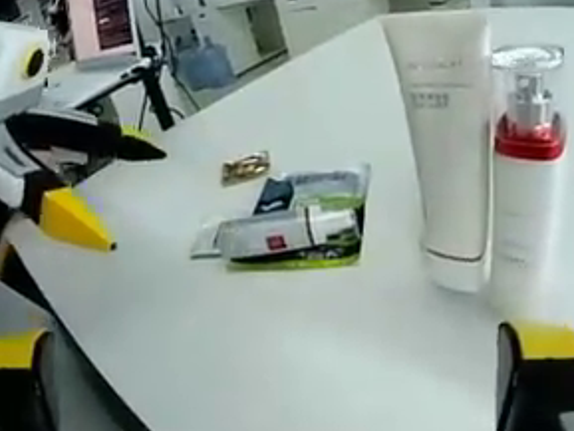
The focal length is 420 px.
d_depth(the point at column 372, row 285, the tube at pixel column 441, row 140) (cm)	9.0
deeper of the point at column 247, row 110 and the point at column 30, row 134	point at column 247, row 110
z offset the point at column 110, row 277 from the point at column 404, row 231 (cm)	5.7
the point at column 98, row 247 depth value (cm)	22.4
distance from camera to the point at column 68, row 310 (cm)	37.1
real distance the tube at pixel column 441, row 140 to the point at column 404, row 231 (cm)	14.0
